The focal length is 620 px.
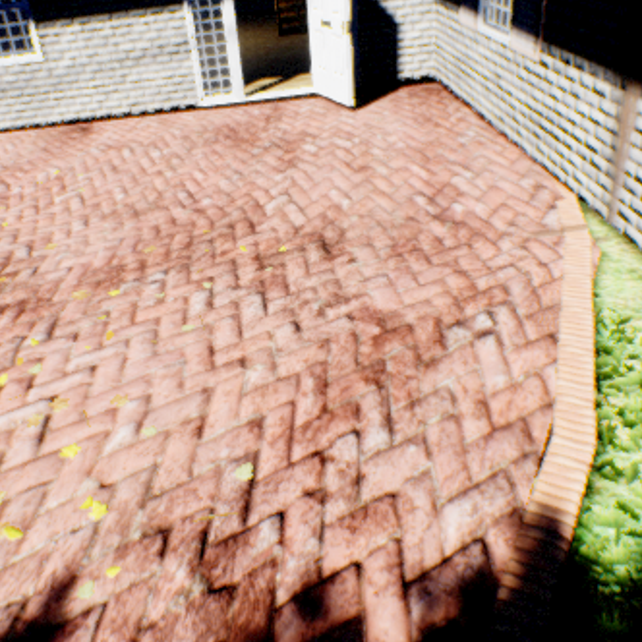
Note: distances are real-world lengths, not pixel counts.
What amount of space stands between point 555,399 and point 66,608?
2587mm

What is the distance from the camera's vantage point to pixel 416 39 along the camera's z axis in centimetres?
916

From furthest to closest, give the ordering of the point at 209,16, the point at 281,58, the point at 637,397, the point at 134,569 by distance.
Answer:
1. the point at 209,16
2. the point at 281,58
3. the point at 637,397
4. the point at 134,569

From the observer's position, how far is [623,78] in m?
4.74

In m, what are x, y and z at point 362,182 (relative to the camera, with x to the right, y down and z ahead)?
(0.41, -1.46, 6.42)

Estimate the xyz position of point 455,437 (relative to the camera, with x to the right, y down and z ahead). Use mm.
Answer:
(661, 577, 3351)

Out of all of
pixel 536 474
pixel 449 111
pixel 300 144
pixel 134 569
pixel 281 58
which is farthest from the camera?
pixel 281 58

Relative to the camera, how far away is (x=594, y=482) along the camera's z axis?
3.28 meters

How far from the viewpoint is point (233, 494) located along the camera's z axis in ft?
9.98

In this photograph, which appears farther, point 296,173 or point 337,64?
point 337,64

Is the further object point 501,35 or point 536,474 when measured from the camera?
point 501,35

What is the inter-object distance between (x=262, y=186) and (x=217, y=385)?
3.33 meters

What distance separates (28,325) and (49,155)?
4.56 m

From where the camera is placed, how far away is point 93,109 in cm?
911

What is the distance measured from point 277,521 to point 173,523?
1.58 feet

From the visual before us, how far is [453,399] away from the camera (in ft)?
11.8

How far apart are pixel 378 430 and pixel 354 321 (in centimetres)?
103

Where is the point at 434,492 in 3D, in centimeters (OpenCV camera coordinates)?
(50, 78, 306)

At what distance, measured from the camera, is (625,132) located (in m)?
4.84

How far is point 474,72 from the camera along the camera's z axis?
25.4ft

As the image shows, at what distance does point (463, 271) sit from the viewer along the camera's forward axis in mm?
4794

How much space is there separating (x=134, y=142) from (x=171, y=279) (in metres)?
4.21
